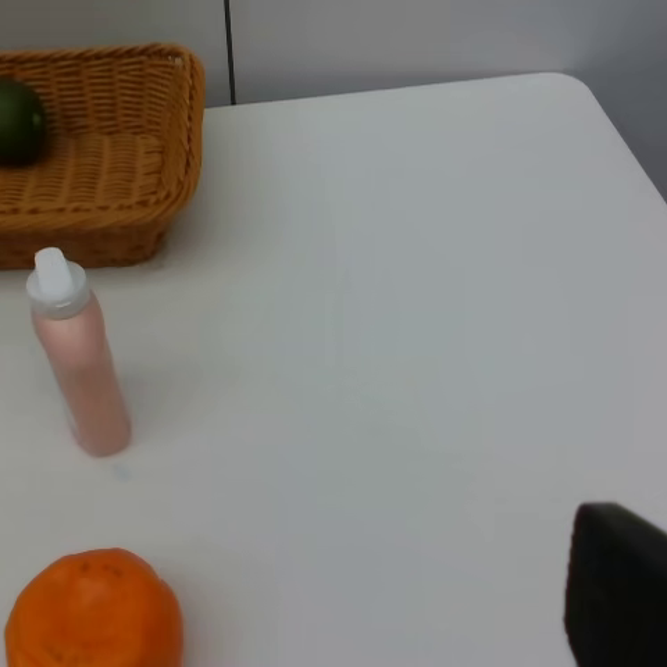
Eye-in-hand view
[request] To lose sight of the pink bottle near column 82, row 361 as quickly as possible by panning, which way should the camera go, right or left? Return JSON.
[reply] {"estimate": "right"}
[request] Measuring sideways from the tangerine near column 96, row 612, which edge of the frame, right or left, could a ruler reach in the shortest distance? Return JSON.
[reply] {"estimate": "left"}
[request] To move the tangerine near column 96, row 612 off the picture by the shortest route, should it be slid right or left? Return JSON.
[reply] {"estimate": "left"}
